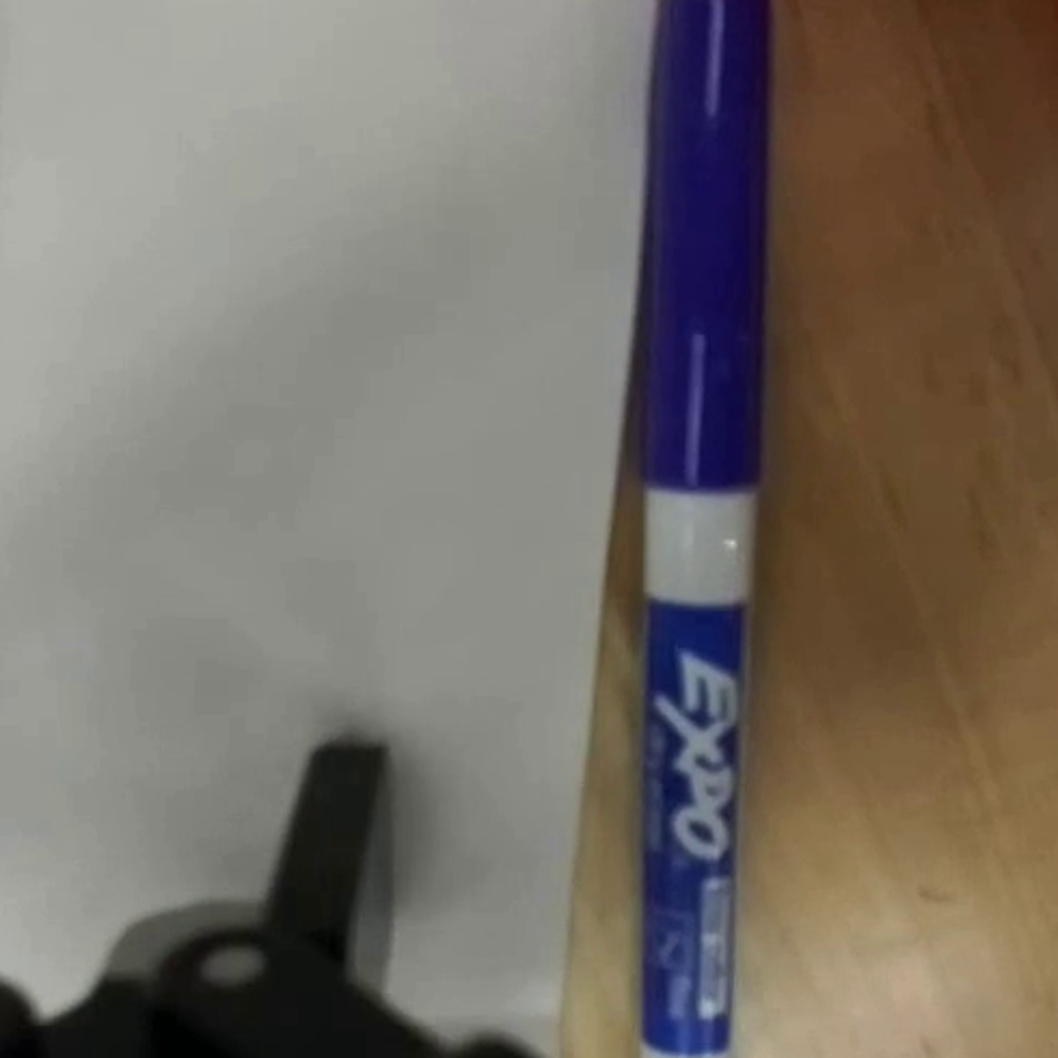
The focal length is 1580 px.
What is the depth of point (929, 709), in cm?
17.9
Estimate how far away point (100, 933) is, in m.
0.16
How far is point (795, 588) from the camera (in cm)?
17.1
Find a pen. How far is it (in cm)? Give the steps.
Location: (707, 193)
Edges: (646, 571), (750, 575)
Span in pixels = sqrt((750 - 646)**2 + (575 - 571)**2) = 104 px
Actual span ~ 1.0 cm
Distance from the camera = focal length * actual span / span in pixels = 1580 * 1.0 / 104 = 15.2 cm
